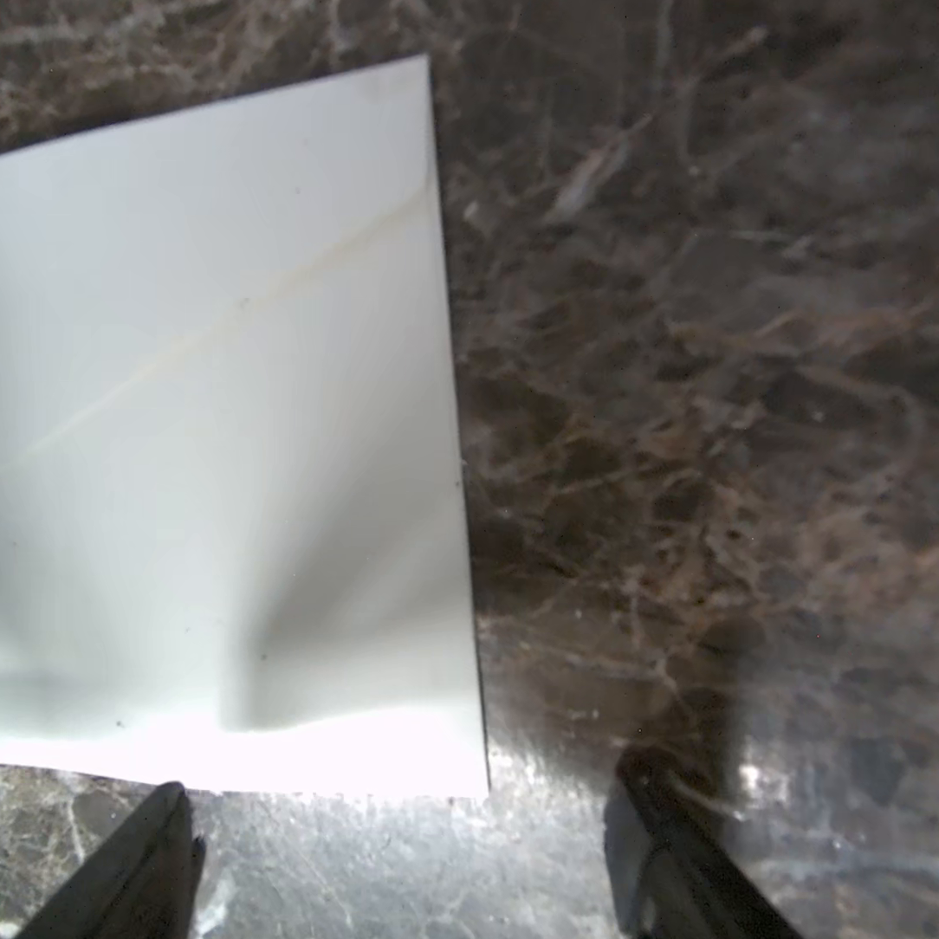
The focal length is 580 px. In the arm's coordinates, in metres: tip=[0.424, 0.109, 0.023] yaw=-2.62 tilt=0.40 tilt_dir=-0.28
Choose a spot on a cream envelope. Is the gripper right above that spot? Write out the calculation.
Cream envelope: pixel (34, 419)
Spot straight below the gripper: (417, 761)
Gap right in the picture ≈ -0.077 m
Gap up in the picture ≈ 0.055 m
Picture right, in the arm's axes = (cos(yaw), sin(yaw)) = (cos(-2.62), sin(-2.62)) = (-0.867, -0.498)
Picture up, in the arm's axes = (-sin(yaw), cos(yaw)) = (0.498, -0.867)
Move = gap right × picture right + gap up × picture up = -0.077 × (-0.867, -0.498) + 0.055 × (0.498, -0.867) = (0.094, -0.009) m
Target = tip + move = (0.424, 0.109) + (0.094, -0.009) = (0.518, 0.100) m
Length of the move = √(0.094² + (-0.009)²) = 0.094 m
Lined up (within 0.02 m)? 0.094 ≥ 0.02, so no
